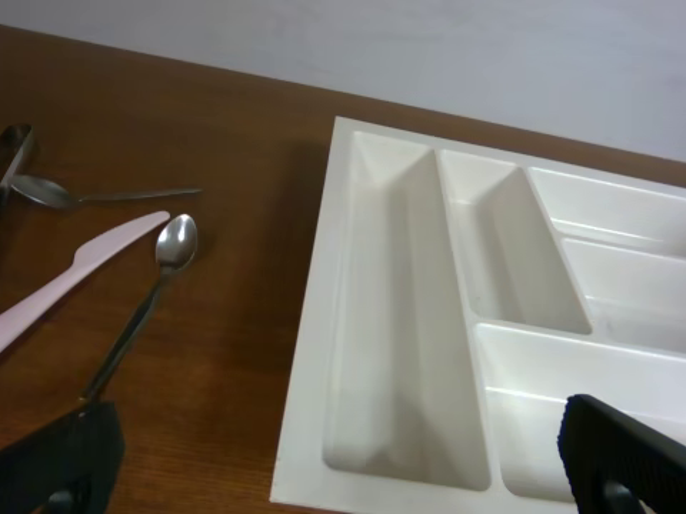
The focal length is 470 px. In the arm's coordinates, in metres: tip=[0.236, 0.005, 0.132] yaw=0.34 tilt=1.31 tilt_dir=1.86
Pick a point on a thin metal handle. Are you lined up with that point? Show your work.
Thin metal handle: pixel (122, 344)
Going straight down, the gripper lands: below the image
Offset right in the image ≈ -0.100 m
Offset up in the image ≈ 0.113 m
Image right, in the arm's axes = (cos(yaw), sin(yaw)) = (cos(0.34), sin(0.34)) = (0.943, 0.333)
Image up, in the arm's axes = (-sin(yaw), cos(yaw)) = (-0.333, 0.943)
Move = offset right × image right + offset up × image up = -0.100 × (0.943, 0.333) + 0.113 × (-0.333, 0.943) = (-0.132, 0.073) m
Target = tip + move = (0.236, 0.005) + (-0.132, 0.073) = (0.104, 0.078) m
Distance to move = √((-0.132)² + 0.073²) = 0.151 m
Lined up (within 0.02 m)? 0.151 ≥ 0.02, so no
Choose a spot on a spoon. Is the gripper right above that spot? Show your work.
Spoon: pixel (176, 244)
Going straight down, the gripper lands: below the image
Offset right in the image ≈ -0.089 m
Offset up in the image ≈ 0.185 m
Image right, in the arm's axes = (cos(yaw), sin(yaw)) = (cos(0.34), sin(0.34)) = (0.943, 0.333)
Image up, in the arm's axes = (-sin(yaw), cos(yaw)) = (-0.333, 0.943)
Move = offset right × image right + offset up × image up = -0.089 × (0.943, 0.333) + 0.185 × (-0.333, 0.943) = (-0.146, 0.145) m
Target = tip + move = (0.236, 0.005) + (-0.146, 0.145) = (0.090, 0.150) m
Distance to move = √((-0.146)² + 0.145²) = 0.206 m
Lined up (within 0.02 m)? 0.206 ≥ 0.02, so no
